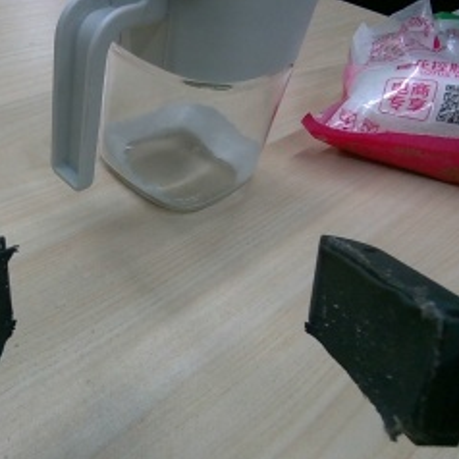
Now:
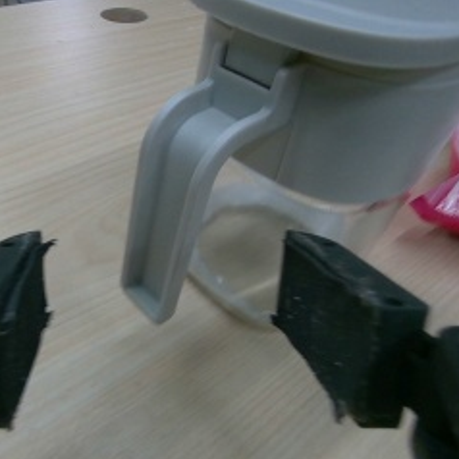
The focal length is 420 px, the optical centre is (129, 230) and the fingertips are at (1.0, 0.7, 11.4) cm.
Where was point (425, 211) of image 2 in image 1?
[313, 127]
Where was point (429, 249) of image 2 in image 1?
[320, 162]
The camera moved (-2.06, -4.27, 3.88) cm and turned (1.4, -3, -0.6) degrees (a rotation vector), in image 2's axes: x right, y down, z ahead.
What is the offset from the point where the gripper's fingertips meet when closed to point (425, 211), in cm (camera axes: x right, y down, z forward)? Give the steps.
In image 1: (313, 127)
Lens distortion: small
Corrected for the turn = (313, 127) rotated by (-1.4, 3, 0.6) degrees = (340, 137)
Parallax in x = 340 − 425 = -85 px
Pixels from centre = 340 − 129 = 211 px
Depth = (focal length × move right − pixels from centre × move ahead) ÷ parallax = (420 × (-2.06) − 211 × 3.88) ÷ (-85) = (-865.2 − 818.68) ÷ (-85) = -1683.88 ÷ (-85) = 19.8 cm
Right of the camera = (x − centre x) × depth ÷ focal length = (425 − 129) × 19.8 ÷ 420 = 14.0 cm
Down from the camera = (y − centre y) × depth ÷ focal length = (211 − 230) × 19.8 ÷ 420 = -0.9 cm
From the fingertips = (right, down, depth) − fingertips = (14.0, -0.9, 19.8) − (1.0, 0.7, 11.4) = (13.0, -1.6, 8.4) cm
Between the fingers? no
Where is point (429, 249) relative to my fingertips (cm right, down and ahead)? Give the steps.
In image 1: (320, 162)
Lens distortion: small
Corrected for the turn = (320, 162) rotated by (-1.4, 3, 0.6) degrees = (347, 173)
Parallax in x = 347 − 429 = -82 px
Pixels from centre = 347 − 129 = 218 px
Depth = (focal length × move right − pixels from centre × move ahead) ÷ parallax = (420 × (-2.06) − 218 × 3.88) ÷ (-82) = (-865.2 − 845.84) ÷ (-82) = -1711.04 ÷ (-82) = 20.9 cm
Right of the camera ≈ 15.1 cm
Down from the camera ≈ 1.0 cm
From the fingertips = (right, down, depth) − fingertips = (15.1, 1.0, 20.9) − (1.0, 0.7, 11.4) = (14.1, 0.3, 9.5) cm
Between the fingers? no
